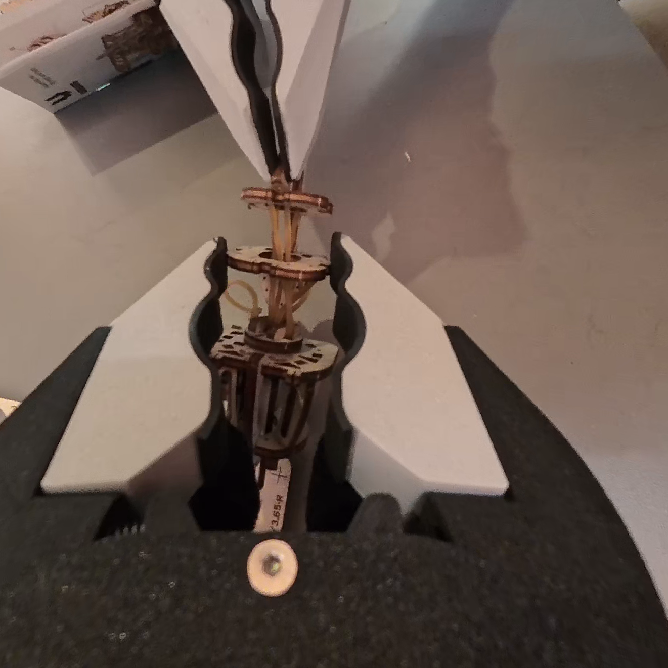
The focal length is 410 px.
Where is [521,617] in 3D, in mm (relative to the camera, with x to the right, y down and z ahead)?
(20, 31, 53)

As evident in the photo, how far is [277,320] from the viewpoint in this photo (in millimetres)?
134

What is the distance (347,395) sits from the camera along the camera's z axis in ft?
0.264

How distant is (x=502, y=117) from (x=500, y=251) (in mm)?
85

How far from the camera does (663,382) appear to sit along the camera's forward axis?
174 millimetres

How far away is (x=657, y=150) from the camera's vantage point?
0.681ft

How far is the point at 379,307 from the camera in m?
0.103

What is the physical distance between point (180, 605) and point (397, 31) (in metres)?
0.312

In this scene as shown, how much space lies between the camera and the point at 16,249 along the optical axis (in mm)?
217

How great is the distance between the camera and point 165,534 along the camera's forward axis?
0.176 feet

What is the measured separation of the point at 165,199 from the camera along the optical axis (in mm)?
221

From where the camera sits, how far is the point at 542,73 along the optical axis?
0.753ft

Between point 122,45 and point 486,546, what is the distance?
296 mm

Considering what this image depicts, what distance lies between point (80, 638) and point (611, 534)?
0.227ft

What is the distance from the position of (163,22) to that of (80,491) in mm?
274

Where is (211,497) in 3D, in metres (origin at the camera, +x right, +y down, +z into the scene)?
(-0.049, 0.062, 0.162)

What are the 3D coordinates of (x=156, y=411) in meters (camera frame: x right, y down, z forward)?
(-0.033, 0.014, 0.072)
